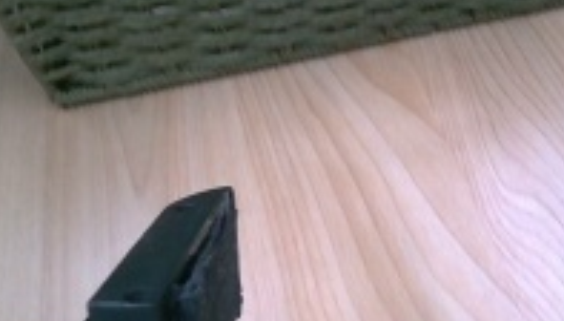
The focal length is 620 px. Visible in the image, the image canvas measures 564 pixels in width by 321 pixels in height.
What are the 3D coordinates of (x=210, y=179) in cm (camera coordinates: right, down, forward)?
(-3.0, 0.8, 27.5)

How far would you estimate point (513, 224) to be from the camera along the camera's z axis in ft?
0.782

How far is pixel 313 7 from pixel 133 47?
83mm

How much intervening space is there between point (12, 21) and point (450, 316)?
8.41 inches

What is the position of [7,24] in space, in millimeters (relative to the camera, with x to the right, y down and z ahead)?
(-112, -56, 275)

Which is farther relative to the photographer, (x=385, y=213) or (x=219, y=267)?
(x=385, y=213)

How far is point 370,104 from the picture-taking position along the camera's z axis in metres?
0.287

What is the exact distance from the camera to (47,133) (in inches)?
12.05

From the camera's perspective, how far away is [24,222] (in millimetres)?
278

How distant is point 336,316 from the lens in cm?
22.8

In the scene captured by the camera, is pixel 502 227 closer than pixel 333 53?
Yes

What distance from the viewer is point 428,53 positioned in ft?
0.987

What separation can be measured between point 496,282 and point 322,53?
14.2cm

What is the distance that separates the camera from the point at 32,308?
0.826ft

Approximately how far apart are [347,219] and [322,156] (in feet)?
0.113

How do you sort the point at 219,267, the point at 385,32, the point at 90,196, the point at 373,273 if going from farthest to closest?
1. the point at 385,32
2. the point at 90,196
3. the point at 373,273
4. the point at 219,267

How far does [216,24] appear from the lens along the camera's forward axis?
0.944 ft

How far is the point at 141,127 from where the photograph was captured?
0.299 meters

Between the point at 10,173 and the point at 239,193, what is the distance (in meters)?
0.107

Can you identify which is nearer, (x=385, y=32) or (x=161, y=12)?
(x=161, y=12)

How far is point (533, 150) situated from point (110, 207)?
0.601 ft

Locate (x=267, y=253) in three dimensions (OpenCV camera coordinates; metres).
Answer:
(-0.005, 0.037, 0.249)

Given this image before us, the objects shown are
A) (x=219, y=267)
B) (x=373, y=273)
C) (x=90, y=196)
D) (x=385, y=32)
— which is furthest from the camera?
(x=385, y=32)
